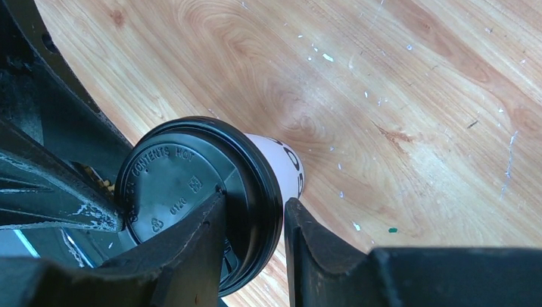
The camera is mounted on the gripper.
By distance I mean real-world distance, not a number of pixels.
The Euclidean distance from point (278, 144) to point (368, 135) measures 6.5 centimetres.
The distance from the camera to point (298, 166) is 23.6 centimetres.
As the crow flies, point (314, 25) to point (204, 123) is 13.3 centimetres.
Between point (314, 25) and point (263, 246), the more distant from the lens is point (314, 25).
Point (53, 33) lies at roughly 32.6 centimetres from the camera.
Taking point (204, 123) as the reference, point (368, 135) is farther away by 8.2 centimetres.
